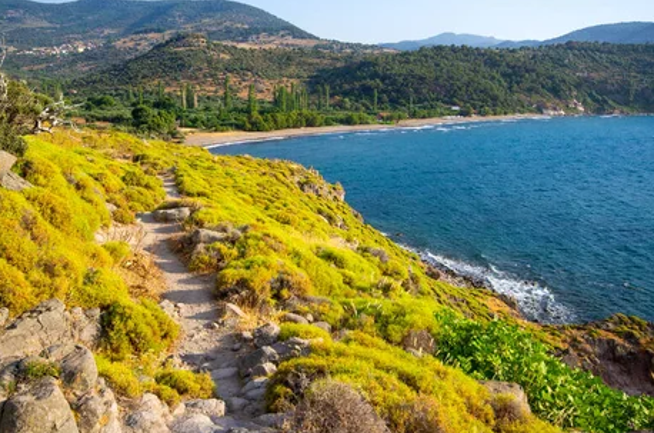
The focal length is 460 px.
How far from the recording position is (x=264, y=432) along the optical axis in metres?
5.96

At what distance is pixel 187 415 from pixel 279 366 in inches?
75.0

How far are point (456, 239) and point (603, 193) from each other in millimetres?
31995

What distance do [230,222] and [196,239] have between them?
275 cm

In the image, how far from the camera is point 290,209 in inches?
1131

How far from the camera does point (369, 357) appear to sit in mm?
8781

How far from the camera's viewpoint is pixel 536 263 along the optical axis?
42.3m

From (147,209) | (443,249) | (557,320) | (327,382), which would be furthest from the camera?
(443,249)

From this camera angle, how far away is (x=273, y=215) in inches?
1017

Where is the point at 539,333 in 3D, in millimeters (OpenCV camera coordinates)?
(11525, 6375, 26210)

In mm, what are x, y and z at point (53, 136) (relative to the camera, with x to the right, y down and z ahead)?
(-17046, -4963, 27310)

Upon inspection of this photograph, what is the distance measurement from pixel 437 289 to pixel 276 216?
10454 mm

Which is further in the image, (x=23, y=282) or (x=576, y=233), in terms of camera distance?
(x=576, y=233)

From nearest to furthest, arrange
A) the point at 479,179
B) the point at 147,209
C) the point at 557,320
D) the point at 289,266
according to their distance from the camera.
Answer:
the point at 289,266 < the point at 147,209 < the point at 557,320 < the point at 479,179

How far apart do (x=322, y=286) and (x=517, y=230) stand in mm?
40487

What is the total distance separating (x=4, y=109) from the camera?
14.0 metres

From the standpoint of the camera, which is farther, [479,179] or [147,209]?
[479,179]

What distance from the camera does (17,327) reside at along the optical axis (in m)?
8.12

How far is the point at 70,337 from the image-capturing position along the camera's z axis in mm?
8712

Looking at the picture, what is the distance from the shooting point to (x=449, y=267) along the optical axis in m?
40.9

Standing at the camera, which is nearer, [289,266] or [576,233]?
[289,266]

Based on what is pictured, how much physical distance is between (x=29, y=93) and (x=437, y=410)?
1766 centimetres

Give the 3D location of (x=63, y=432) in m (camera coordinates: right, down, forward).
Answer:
(-3.00, 2.45, 5.13)
